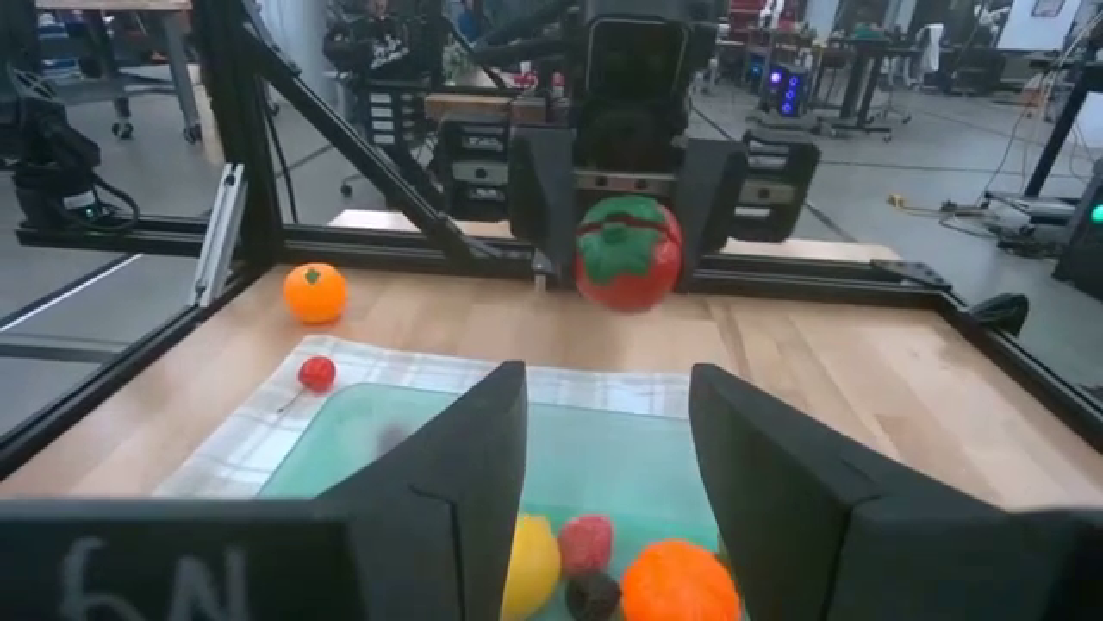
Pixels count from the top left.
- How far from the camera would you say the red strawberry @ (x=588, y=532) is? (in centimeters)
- 28.2 centimeters.
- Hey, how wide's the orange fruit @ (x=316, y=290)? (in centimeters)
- roughly 5.1 centimeters
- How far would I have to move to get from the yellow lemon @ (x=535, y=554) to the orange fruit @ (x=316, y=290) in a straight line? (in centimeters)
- About 32.6 centimeters.
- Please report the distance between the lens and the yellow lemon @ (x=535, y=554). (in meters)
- It's about 0.251 meters away.
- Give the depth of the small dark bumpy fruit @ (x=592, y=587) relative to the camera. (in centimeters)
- About 25.5 centimeters.
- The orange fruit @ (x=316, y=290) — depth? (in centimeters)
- I'd say 48.0 centimeters.
